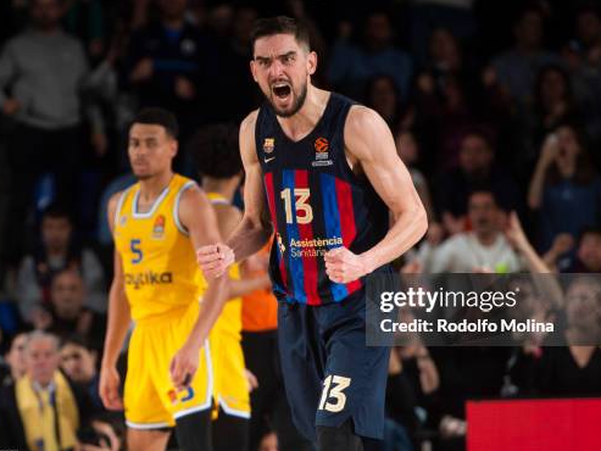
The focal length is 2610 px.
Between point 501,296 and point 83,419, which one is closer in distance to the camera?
point 501,296

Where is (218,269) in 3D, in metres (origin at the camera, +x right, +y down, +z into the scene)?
(-0.34, 0.19, 10.91)

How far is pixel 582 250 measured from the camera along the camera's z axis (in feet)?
60.1

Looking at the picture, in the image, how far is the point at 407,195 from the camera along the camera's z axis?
428 inches

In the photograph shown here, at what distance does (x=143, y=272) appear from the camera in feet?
43.5

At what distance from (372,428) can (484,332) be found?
56.3 inches

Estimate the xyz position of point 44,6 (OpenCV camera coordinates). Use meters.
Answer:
(-2.05, -1.75, 20.87)

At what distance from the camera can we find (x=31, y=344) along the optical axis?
634 inches

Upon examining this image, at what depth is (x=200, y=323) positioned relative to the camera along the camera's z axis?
12.6m

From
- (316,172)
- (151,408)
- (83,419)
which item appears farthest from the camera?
(83,419)

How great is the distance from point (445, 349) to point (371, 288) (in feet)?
19.5

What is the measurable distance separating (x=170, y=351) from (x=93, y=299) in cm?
598

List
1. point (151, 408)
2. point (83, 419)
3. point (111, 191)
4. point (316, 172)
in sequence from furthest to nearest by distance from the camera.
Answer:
point (111, 191), point (83, 419), point (151, 408), point (316, 172)

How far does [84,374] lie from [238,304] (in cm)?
187

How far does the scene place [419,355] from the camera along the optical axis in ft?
56.5

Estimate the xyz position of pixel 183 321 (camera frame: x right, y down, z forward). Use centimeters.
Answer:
(-60, 49, 1339)

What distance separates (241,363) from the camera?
14413 millimetres

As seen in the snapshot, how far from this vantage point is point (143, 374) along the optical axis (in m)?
13.3

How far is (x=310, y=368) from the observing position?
11.3 metres

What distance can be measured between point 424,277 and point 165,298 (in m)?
1.84

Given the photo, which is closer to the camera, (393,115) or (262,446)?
(262,446)

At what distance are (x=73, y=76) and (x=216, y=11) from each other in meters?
1.90
